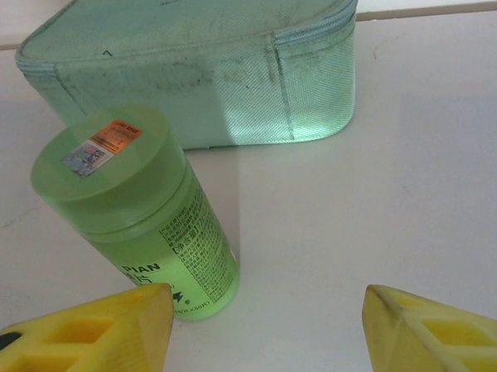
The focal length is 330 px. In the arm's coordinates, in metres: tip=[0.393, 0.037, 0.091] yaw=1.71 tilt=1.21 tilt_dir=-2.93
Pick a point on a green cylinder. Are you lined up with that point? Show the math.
Green cylinder: pixel (114, 173)
Going straight down, the gripper lands at: (297, 368)
Error right in the image ≈ -0.043 m
Error up in the image ≈ 0.030 m
Image right, in the arm's axes = (cos(yaw), sin(yaw)) = (cos(1.71), sin(1.71)) = (-0.139, 0.990)
Image up, in the arm's axes = (-sin(yaw), cos(yaw)) = (-0.990, -0.139)
Move = error right × image right + error up × image up = -0.043 × (-0.139, 0.990) + 0.030 × (-0.990, -0.139) = (-0.024, -0.047) m
Target = tip + move = (0.393, 0.037) + (-0.024, -0.047) = (0.369, -0.010) m
Length of the move = √((-0.024)² + (-0.047)²) = 0.053 m
Lined up (within 0.02 m)? 0.053 ≥ 0.02, so no
